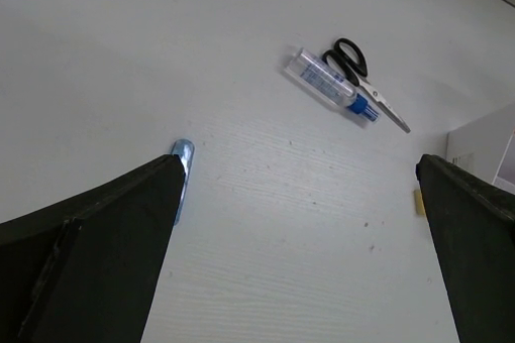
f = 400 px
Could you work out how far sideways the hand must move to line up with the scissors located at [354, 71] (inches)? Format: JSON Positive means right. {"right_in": 2.3}
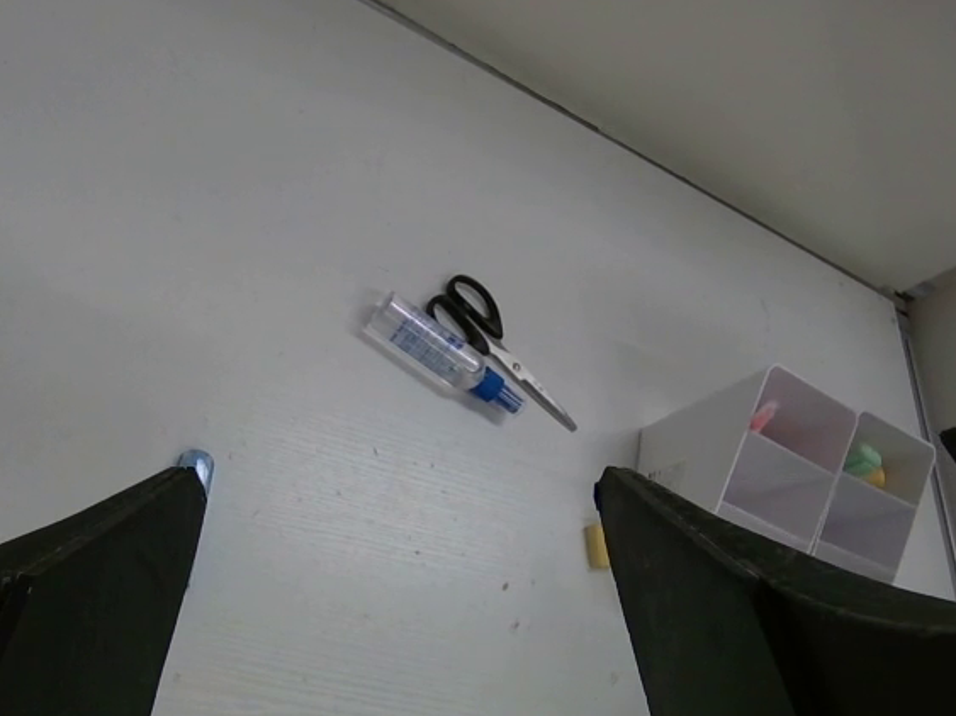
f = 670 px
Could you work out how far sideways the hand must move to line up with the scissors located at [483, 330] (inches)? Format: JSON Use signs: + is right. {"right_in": 2.1}
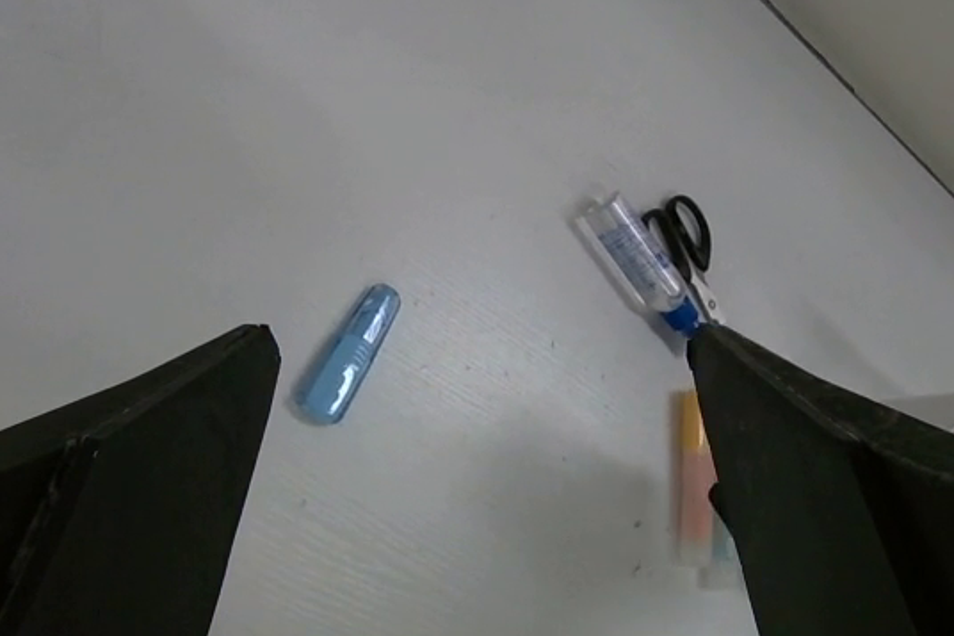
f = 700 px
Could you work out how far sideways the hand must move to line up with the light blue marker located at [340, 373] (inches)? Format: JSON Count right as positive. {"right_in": -3.4}
